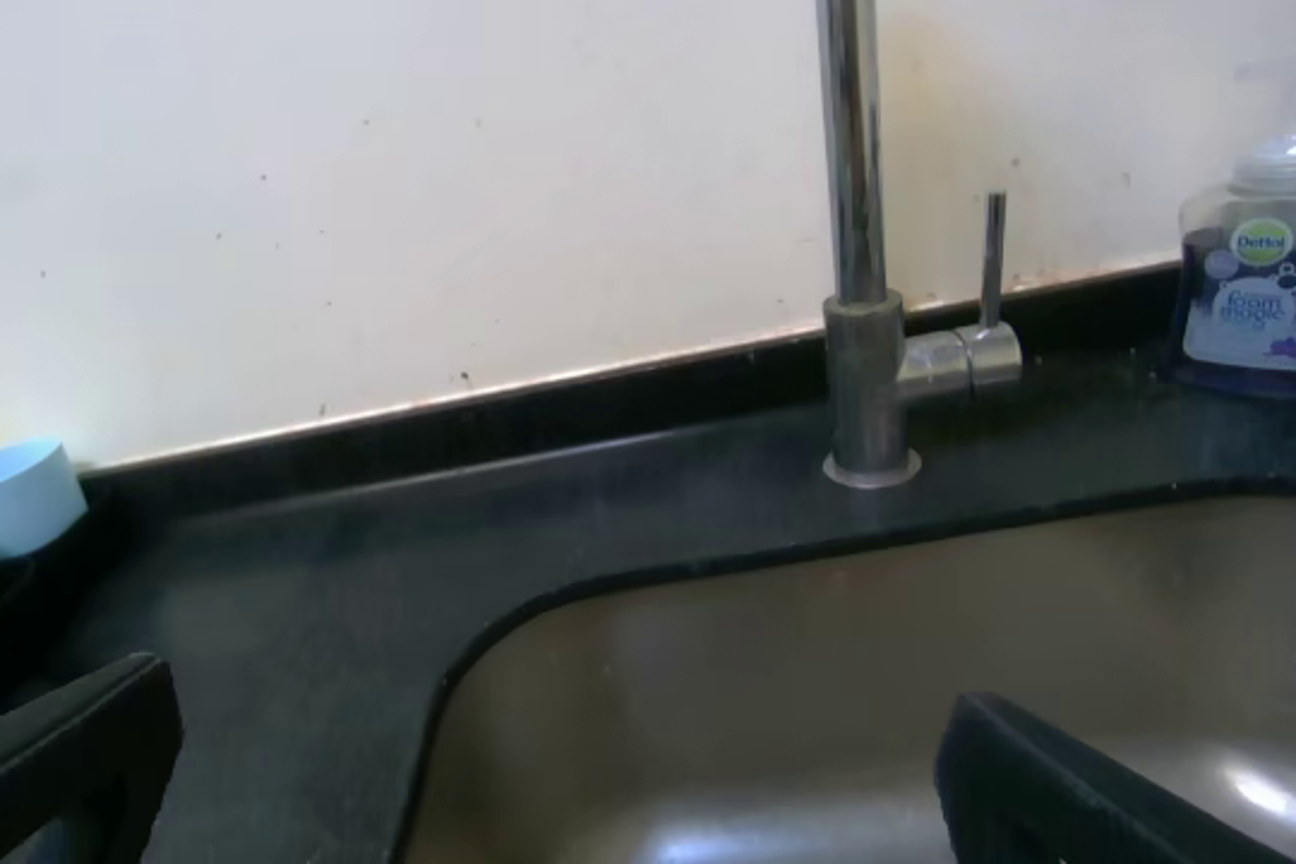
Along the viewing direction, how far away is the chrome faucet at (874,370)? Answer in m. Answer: 0.375
